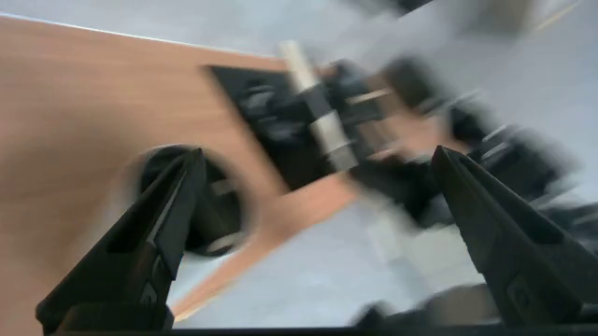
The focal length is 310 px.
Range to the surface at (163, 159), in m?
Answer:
0.317
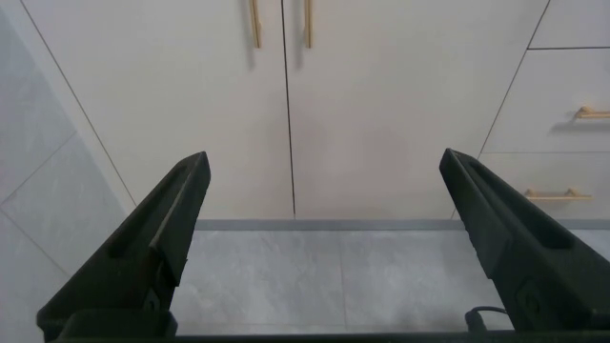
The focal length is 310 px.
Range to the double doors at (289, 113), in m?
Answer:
0.608
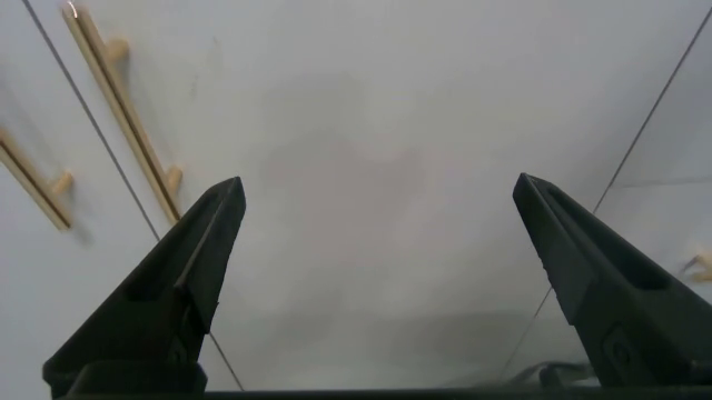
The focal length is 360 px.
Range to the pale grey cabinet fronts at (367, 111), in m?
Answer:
0.225
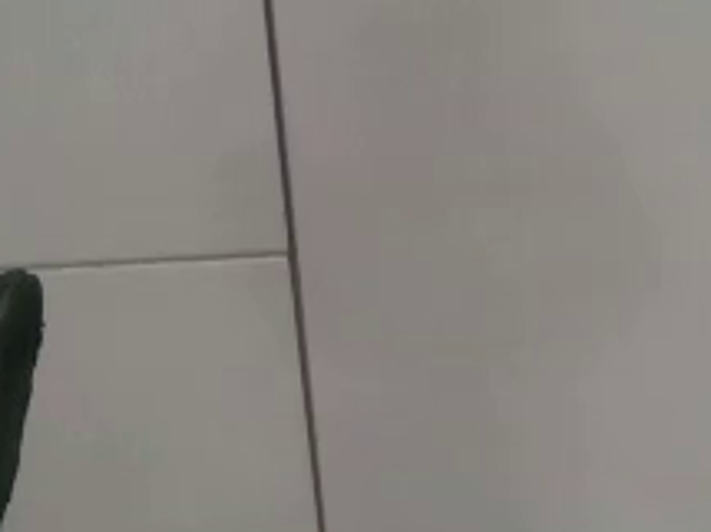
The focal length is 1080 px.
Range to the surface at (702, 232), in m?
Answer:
0.304
